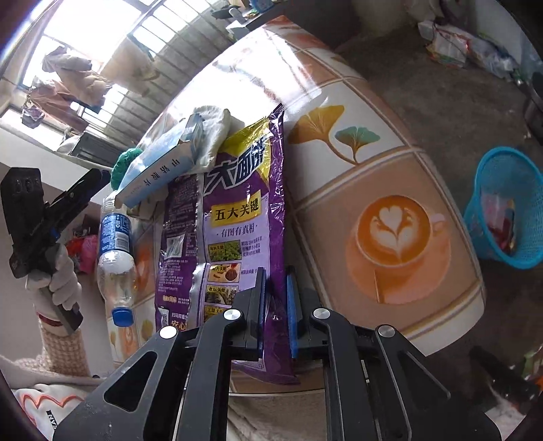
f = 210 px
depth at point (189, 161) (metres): 0.19
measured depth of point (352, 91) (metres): 0.15
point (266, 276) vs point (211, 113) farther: point (211, 113)
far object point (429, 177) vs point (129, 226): point (129, 226)
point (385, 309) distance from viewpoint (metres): 0.10
